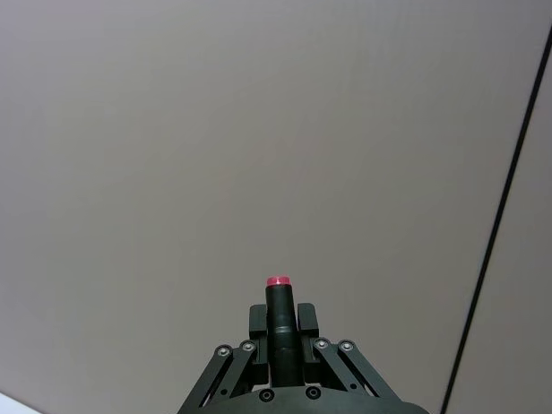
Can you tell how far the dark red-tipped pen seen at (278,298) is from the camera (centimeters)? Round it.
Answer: about 15 cm
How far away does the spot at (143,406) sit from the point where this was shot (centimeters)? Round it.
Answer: about 37 cm
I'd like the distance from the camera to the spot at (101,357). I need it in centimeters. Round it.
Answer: about 38 cm
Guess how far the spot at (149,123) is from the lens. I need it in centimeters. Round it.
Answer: about 33 cm
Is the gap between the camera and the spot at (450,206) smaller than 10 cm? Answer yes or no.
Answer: no
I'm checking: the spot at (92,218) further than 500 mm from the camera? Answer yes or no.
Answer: no
